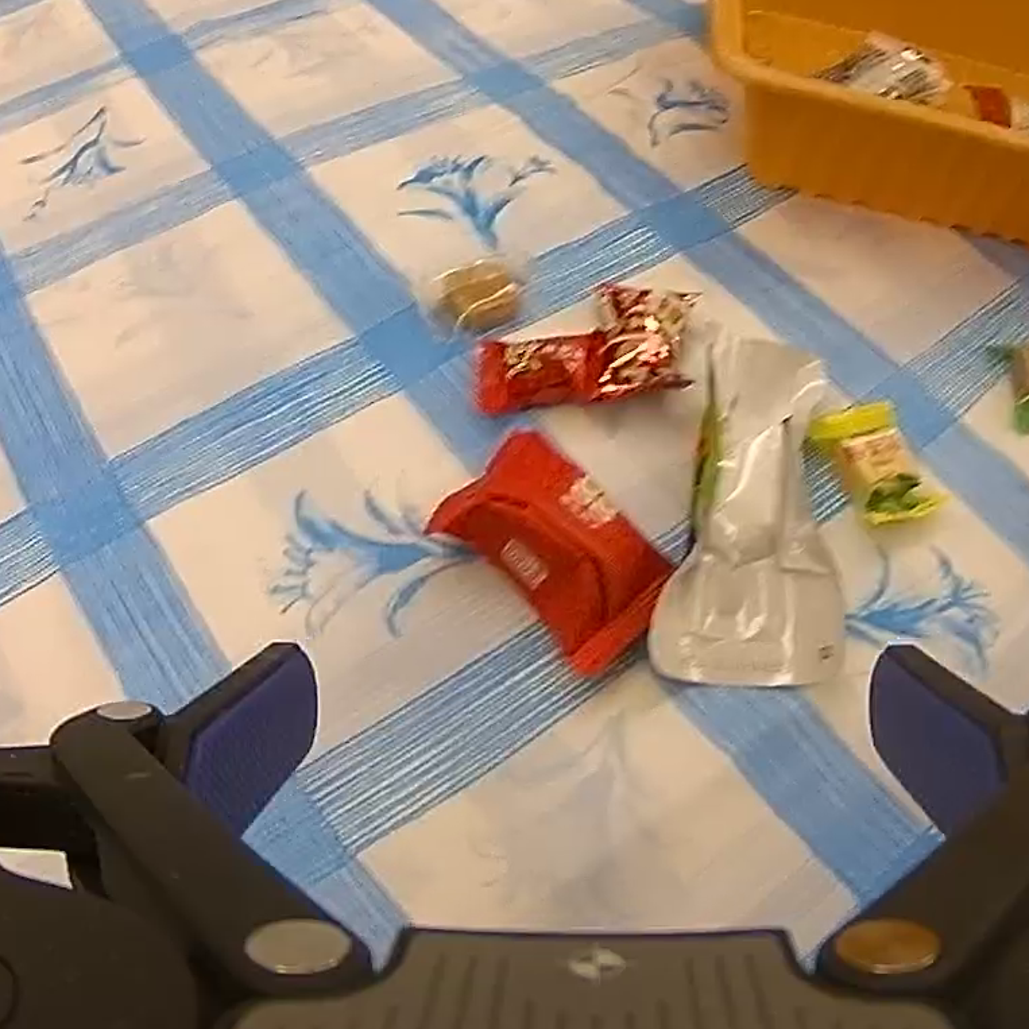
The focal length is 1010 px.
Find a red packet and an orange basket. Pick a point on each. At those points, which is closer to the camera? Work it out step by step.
Red packet: pixel (554, 544), depth ≈ 25.6 cm
Orange basket: pixel (1000, 193), depth ≈ 37.8 cm
Compare the depths: 25.6 < 37.8
Closer: red packet
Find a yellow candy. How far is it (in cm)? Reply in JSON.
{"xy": [875, 460], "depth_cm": 30.4}
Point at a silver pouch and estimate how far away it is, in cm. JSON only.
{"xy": [747, 533], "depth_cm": 26.9}
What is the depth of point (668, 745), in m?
0.250
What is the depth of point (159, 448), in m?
0.286
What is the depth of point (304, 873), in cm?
21.5
